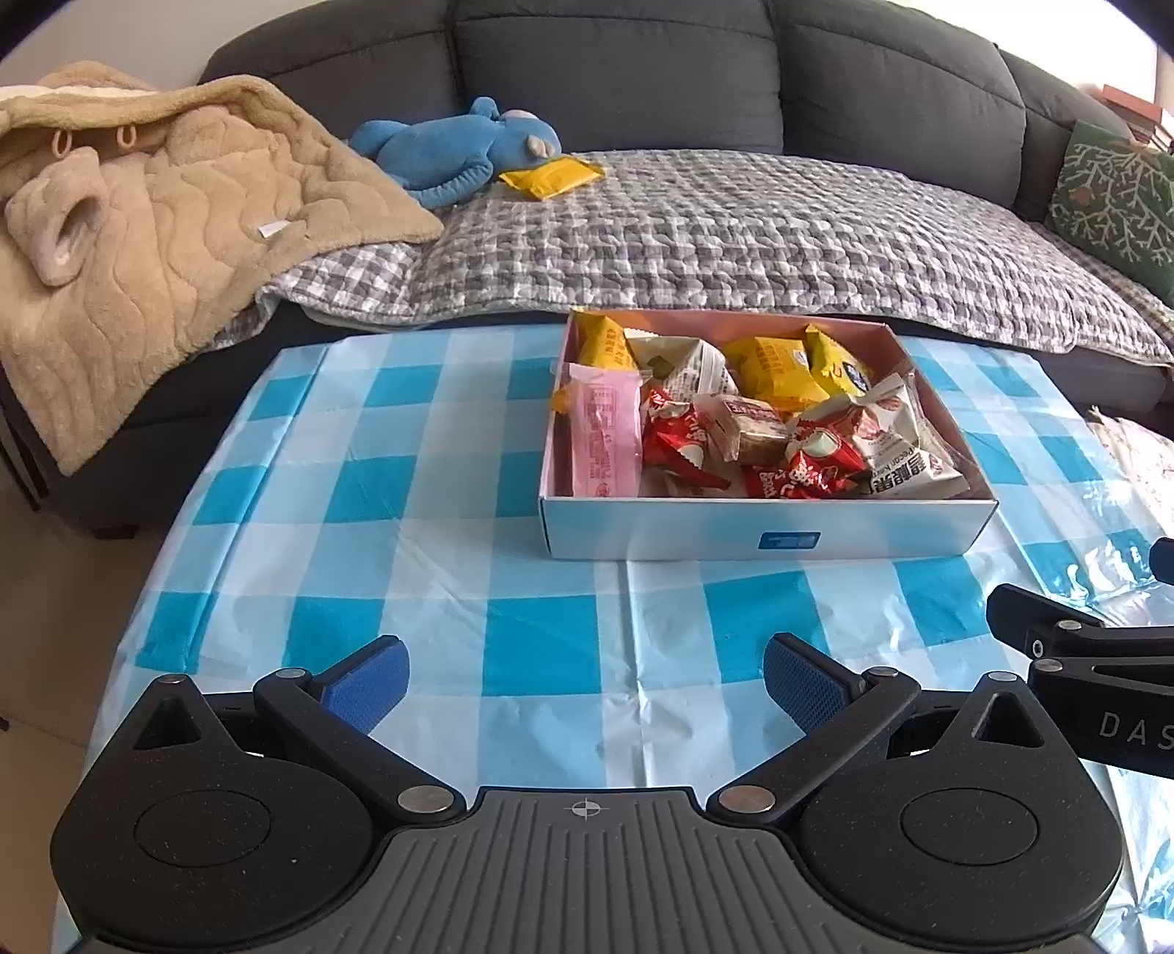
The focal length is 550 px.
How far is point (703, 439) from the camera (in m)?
0.282
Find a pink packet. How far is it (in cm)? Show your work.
Pixel: (606, 441)
Opposite edges: (569, 431), (641, 431)
Size in pixels = 641 - 569 = 72 px
Real size: about 3.8 cm
Distance = focal length * real size / size in pixels = 550 * 3.8 / 72 = 29.0 cm
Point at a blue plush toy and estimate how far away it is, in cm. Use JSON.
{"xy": [456, 151], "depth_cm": 60.7}
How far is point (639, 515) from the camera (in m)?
0.261
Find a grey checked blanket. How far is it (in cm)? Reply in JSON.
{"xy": [734, 243], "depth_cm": 46.3}
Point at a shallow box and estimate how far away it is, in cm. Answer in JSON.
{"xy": [734, 533], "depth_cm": 26.6}
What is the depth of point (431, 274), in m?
0.484
